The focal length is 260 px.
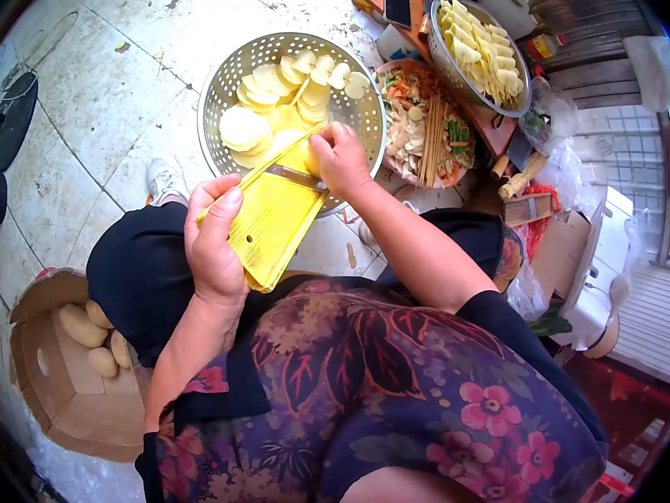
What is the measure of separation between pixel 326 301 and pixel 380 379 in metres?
0.093

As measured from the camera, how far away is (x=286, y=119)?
425mm

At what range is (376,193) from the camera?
1.080 feet

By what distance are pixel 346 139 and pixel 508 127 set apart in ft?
2.063

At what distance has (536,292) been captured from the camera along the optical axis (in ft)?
2.259

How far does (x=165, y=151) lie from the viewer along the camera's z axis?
568 millimetres

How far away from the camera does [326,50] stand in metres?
0.370

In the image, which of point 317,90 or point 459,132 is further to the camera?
point 459,132

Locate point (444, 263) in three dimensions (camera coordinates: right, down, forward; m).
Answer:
(0.125, 0.015, 0.277)

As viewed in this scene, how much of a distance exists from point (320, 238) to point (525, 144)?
73.3 cm

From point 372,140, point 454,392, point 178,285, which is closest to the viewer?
point 454,392

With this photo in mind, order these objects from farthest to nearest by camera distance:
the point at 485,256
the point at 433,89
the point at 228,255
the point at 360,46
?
the point at 360,46, the point at 433,89, the point at 485,256, the point at 228,255

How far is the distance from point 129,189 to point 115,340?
422 millimetres

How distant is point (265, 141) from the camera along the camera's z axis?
0.413 meters

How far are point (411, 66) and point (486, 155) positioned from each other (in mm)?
398

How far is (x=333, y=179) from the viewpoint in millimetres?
338

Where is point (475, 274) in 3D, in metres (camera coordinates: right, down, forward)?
(0.165, 0.028, 0.271)

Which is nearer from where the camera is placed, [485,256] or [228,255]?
[228,255]

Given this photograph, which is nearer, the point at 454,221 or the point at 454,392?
the point at 454,392

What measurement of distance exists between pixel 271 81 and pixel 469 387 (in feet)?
1.631

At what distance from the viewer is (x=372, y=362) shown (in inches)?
6.89

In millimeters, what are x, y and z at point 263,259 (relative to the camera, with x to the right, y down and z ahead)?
(-72, 8, 252)

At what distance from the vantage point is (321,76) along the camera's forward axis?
1.269 ft
